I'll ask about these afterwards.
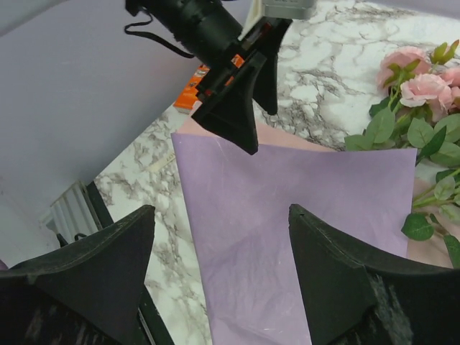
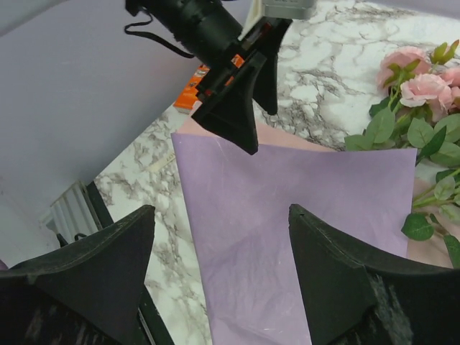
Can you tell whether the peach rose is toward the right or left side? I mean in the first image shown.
Right.

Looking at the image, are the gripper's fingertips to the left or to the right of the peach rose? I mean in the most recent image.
Left.

